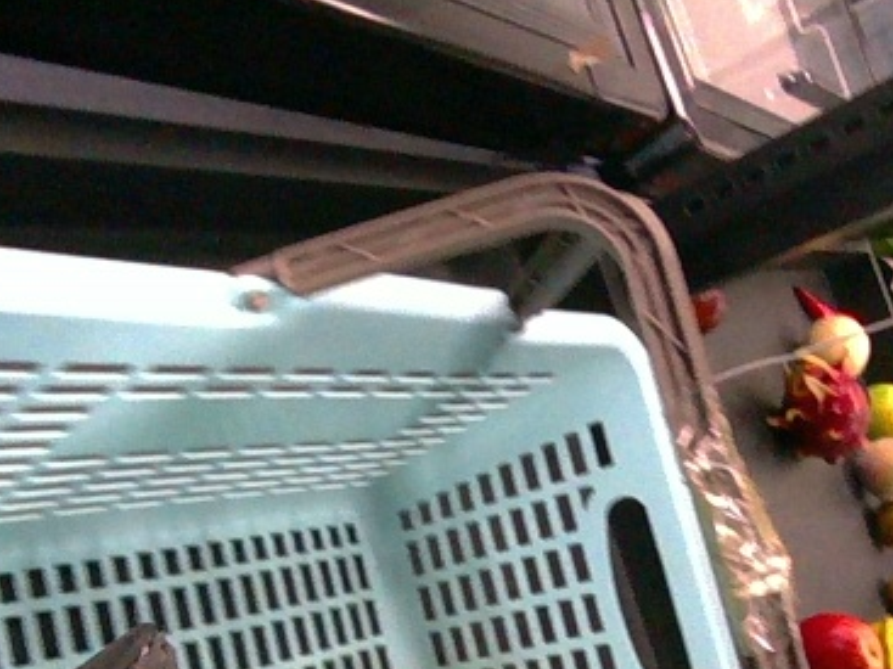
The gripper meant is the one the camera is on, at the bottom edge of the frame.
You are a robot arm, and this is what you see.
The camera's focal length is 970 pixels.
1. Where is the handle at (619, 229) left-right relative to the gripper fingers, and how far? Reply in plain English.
About 1.3 inches right, I think.
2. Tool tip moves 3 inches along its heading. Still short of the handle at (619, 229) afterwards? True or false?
true
